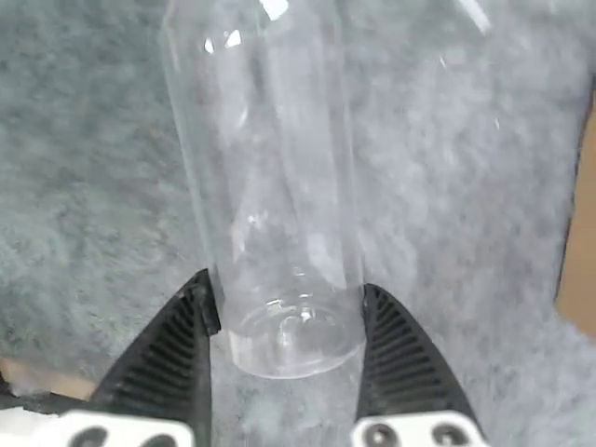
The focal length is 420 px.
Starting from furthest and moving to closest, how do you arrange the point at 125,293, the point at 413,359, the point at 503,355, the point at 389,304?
the point at 503,355 → the point at 125,293 → the point at 389,304 → the point at 413,359

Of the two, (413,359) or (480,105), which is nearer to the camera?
(413,359)

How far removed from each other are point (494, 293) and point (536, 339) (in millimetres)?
34

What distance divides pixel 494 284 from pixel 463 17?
0.108 m

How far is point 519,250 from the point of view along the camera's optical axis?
179mm

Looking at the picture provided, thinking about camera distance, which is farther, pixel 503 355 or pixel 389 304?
pixel 503 355

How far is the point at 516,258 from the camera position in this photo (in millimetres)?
180

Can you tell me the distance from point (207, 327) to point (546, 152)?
0.474 ft

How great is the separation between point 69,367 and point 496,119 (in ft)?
0.650

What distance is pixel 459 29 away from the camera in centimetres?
15.0

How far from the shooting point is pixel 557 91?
0.160 m

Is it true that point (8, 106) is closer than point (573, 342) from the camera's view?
Yes

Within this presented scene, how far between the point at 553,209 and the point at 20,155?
8.04 inches

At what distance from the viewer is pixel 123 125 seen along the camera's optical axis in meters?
0.147

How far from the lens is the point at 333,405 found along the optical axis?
0.623ft

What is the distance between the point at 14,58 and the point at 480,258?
187 millimetres

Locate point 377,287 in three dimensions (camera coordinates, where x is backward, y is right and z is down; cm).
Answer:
(-12.8, 2.1, 1.9)

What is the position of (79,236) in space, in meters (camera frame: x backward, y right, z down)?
(-0.157, -0.085, 0.004)

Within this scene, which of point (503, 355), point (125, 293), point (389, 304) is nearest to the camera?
point (389, 304)

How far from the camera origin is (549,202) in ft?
0.570

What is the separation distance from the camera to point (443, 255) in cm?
17.6

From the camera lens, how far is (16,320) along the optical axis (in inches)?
6.55

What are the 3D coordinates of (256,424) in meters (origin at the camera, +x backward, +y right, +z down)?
(-0.188, -0.023, 0.089)
